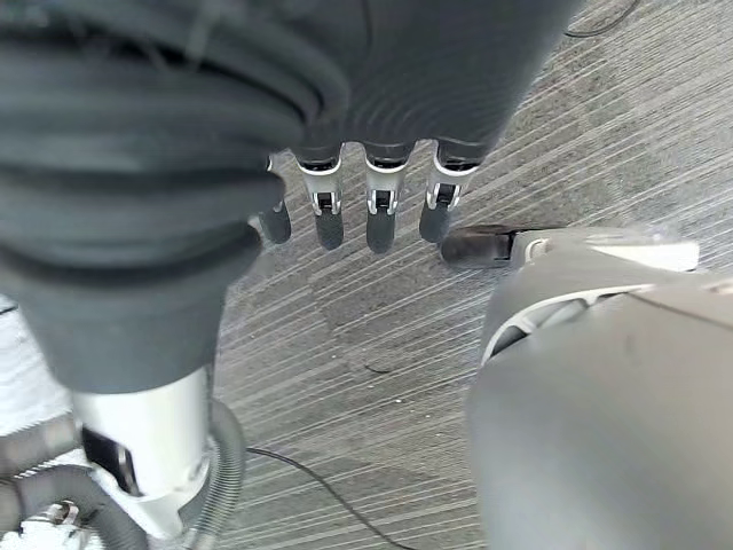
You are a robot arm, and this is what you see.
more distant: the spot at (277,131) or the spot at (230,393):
the spot at (230,393)
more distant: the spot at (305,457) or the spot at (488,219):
the spot at (305,457)
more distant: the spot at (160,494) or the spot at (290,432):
the spot at (290,432)
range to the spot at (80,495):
351 mm
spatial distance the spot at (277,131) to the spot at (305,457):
798 mm
